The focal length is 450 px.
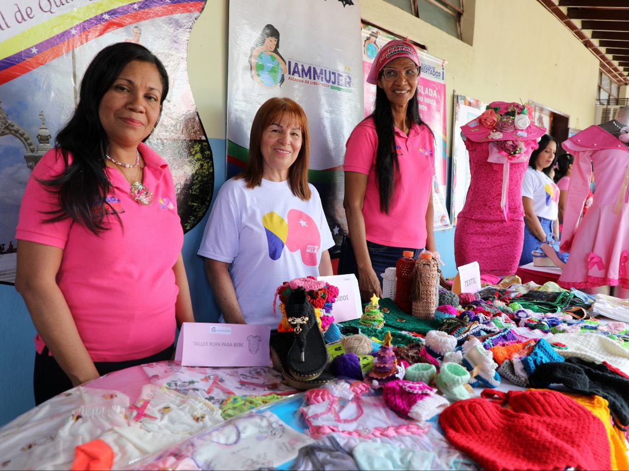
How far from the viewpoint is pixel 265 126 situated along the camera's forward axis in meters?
1.78

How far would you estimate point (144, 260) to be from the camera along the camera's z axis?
1.23 m

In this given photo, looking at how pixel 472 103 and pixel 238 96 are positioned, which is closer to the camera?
pixel 238 96

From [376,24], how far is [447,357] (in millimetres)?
2634

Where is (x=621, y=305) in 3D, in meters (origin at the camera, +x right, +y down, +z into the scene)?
(1.31, 0.30, 1.92)

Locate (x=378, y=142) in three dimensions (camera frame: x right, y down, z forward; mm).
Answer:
(305, -447, 2160)

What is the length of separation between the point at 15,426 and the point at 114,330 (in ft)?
1.17

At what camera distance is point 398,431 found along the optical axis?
0.92 metres

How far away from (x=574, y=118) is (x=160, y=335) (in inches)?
351

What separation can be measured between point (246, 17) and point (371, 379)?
1.80m

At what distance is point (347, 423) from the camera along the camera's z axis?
3.11 ft

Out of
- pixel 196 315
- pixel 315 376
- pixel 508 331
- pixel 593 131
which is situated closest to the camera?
pixel 315 376

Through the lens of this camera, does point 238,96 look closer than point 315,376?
No

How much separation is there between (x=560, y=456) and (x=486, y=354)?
1.25 ft

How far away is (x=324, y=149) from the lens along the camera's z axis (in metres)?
2.62

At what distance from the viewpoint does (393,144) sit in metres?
2.14

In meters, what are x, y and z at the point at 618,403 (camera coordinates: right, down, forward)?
(0.72, 0.40, 1.07)

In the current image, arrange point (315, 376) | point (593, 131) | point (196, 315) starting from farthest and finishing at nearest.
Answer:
point (593, 131), point (196, 315), point (315, 376)

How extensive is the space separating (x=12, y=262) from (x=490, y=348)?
158 cm

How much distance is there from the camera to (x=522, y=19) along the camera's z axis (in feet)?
18.1

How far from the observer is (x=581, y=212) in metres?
2.90

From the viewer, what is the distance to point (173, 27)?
1.90 meters

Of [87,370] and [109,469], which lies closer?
[109,469]
